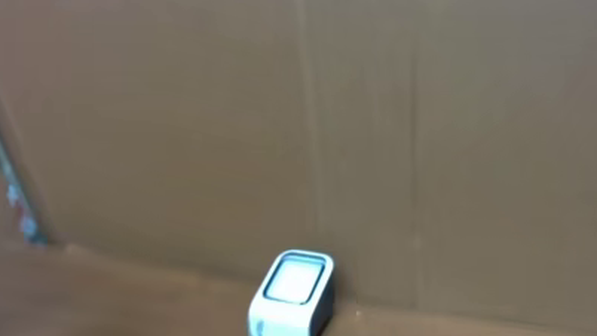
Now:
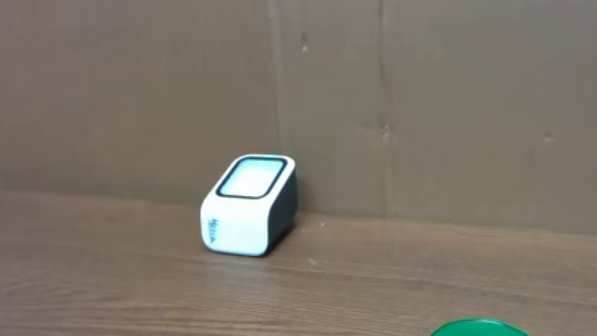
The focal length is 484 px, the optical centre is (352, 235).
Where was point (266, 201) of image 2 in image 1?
[308, 307]
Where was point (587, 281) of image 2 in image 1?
out of view
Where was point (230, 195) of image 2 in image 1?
[276, 298]
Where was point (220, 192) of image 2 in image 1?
[266, 294]
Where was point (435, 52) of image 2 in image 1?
[464, 175]
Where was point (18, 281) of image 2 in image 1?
out of view
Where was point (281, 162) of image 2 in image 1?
[321, 262]
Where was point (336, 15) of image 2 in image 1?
[372, 136]
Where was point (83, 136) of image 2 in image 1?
[140, 210]
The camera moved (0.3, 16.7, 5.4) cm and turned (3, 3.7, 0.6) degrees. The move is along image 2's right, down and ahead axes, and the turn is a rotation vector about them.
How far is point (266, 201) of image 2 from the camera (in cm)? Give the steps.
In image 1: (308, 307)
Lens distortion: small
Corrected for the turn = (308, 307) rotated by (-3, -3.7, -0.6) degrees = (277, 334)
Shift in y = 334 − 201 = 133 px
Pixels from centre = 334 − 235 = 99 px
Depth = (focal length × move down − pixels from centre × move ahead) / shift = (484 × 16.7 − 99 × 5.4) / 133 = (8082.8 − 534.6) / 133 = 7548.2 / 133 = 56.8 cm
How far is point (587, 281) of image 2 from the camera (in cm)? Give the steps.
In image 1: out of view, so can't triangulate
Depth by eye ≈ 48.8 cm
